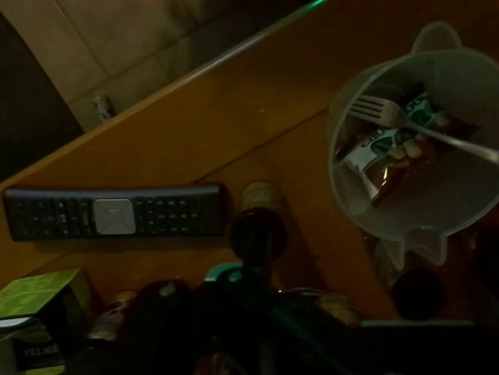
1. Give your best guess for how wide the remote is. No need to be exact.
Approx. 4 cm.
2. Next: overall length of the remote. No need to be exact.
Approx. 19 cm.
3. Estimate the true distance between the remote at (115, 213) and the shiny snack packet at (384, 161). No need to be exact.
Approx. 25 cm.
4. Depth check: which is nearer the camera, the fork or the shiny snack packet?
The fork.
